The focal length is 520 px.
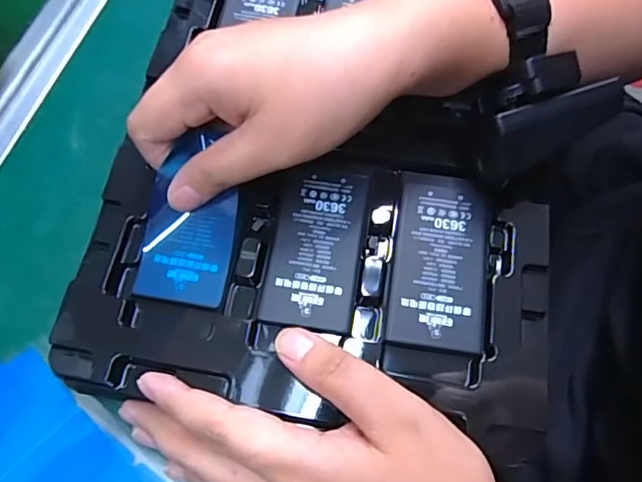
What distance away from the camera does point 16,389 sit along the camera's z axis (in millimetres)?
265

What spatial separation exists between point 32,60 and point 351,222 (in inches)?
10.38

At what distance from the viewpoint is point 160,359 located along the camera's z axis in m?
0.229

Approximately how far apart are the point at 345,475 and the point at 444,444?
0.039m

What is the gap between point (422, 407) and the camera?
20.2cm

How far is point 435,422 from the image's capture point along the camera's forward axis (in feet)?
0.653

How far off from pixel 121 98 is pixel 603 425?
34.0 cm

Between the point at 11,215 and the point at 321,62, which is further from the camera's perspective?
the point at 11,215

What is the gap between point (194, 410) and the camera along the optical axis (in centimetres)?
20.5

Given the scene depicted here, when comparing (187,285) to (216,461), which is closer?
(216,461)

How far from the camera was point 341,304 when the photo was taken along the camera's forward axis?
24.0 cm

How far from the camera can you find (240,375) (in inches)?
8.82

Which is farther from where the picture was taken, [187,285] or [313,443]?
[187,285]

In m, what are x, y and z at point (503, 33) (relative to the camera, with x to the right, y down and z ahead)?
(0.079, -0.090, 0.227)

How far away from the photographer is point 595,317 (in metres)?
0.307

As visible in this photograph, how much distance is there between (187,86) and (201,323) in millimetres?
104

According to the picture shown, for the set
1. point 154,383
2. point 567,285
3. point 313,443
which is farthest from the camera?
point 567,285

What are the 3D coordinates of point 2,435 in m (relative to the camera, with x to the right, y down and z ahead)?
(-0.158, 0.097, 0.257)

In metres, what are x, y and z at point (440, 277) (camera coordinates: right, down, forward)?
(0.056, 0.017, 0.244)

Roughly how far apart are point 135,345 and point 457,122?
19.6cm

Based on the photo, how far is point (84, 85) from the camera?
1.129 feet

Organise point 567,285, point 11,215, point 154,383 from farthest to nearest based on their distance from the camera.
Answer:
point 567,285 > point 11,215 > point 154,383

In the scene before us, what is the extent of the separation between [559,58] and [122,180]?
0.213 m
